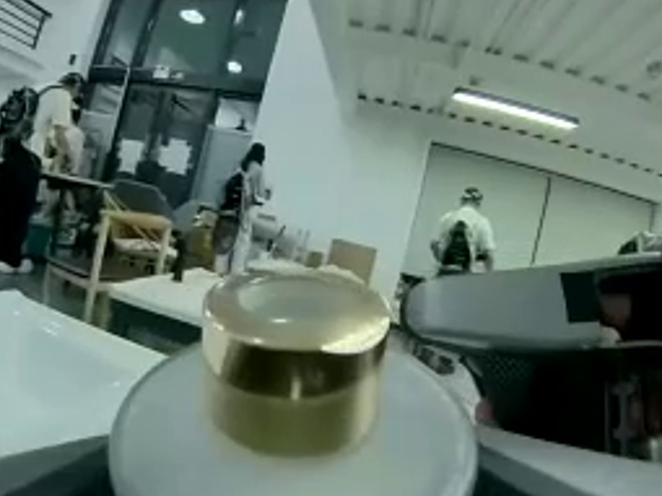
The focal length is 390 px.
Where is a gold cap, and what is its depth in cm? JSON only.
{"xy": [292, 341], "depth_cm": 6.7}
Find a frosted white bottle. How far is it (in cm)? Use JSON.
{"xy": [292, 471], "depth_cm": 7.1}
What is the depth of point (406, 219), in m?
4.79
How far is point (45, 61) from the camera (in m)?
5.30
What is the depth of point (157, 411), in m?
0.08
